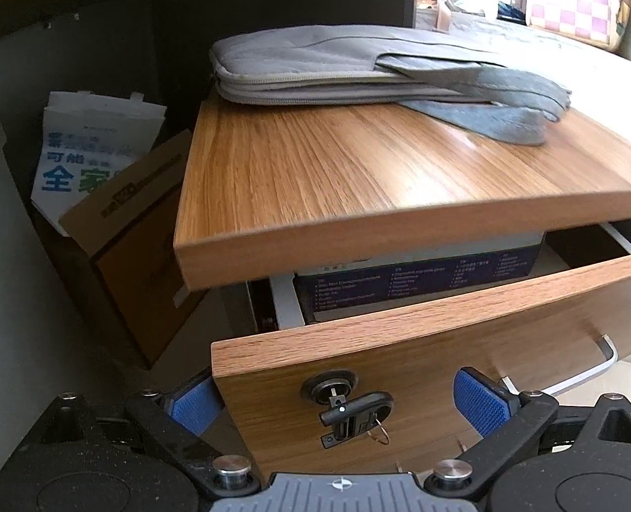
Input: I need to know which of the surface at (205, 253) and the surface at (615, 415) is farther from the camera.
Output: the surface at (205, 253)
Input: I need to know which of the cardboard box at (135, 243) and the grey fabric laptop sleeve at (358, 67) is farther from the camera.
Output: the cardboard box
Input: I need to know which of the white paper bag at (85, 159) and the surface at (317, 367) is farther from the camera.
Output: the white paper bag at (85, 159)
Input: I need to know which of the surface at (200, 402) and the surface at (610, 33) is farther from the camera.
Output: the surface at (610, 33)
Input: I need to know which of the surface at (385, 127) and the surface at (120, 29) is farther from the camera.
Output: the surface at (120, 29)
